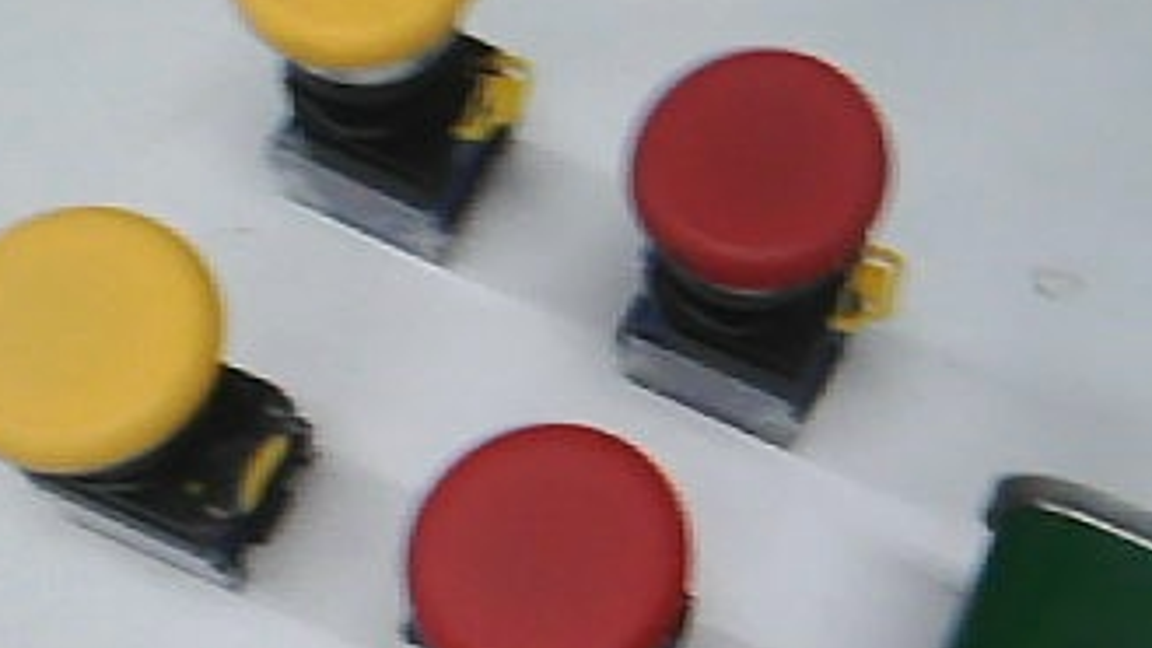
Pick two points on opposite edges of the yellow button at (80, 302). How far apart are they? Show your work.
Actual size ≈ 3.7 cm
Edge pixels: (80, 208), (80, 471)
Apparent size = 471 - 208 = 263 px
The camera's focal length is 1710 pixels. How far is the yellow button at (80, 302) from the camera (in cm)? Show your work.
Distance from the camera = focal length × actual size / apparent size = 1710 × 3.7 / 263 = 24.1 cm
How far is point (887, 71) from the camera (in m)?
0.336
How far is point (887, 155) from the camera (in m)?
0.248
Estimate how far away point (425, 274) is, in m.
0.318
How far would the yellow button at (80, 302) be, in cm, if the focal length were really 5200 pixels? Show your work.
Distance from the camera = focal length × actual size / apparent size = 5200 × 3.7 / 263 = 73.2 cm
